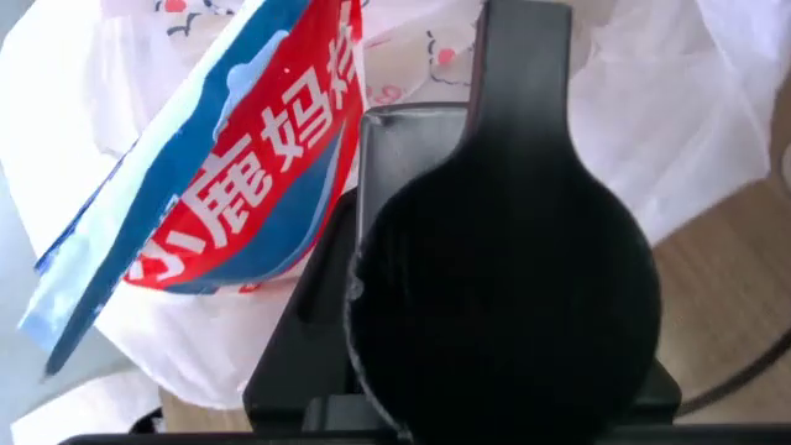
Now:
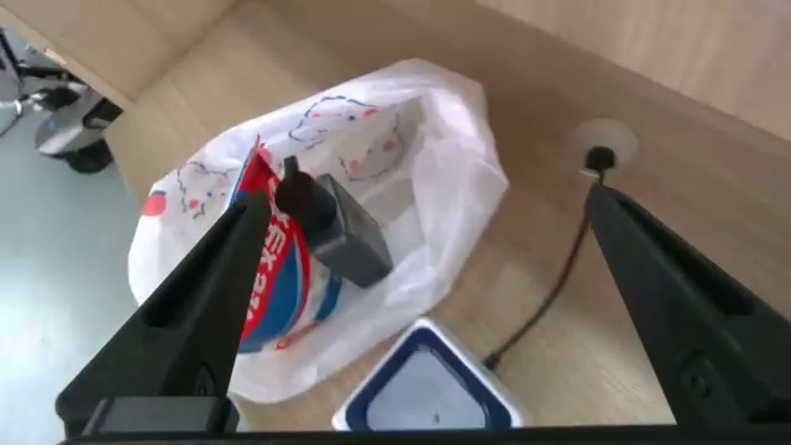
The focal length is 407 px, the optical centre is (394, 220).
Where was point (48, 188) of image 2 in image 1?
out of view
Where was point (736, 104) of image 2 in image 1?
out of view
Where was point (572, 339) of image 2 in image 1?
out of view
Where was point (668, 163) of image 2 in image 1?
out of view
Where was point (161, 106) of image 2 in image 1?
out of view
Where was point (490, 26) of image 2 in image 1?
out of view
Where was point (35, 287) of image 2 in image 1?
out of view
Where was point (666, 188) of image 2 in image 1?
out of view
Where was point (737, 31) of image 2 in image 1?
out of view
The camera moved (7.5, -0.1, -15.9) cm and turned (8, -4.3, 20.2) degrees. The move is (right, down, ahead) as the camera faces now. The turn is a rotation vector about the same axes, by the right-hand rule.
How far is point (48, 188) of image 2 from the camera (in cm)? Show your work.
In image 1: out of view, so can't triangulate
Depth by eye ≈ 186.2 cm
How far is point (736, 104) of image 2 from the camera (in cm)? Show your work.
In image 1: out of view, so can't triangulate
Depth by eye ≈ 32.1 cm
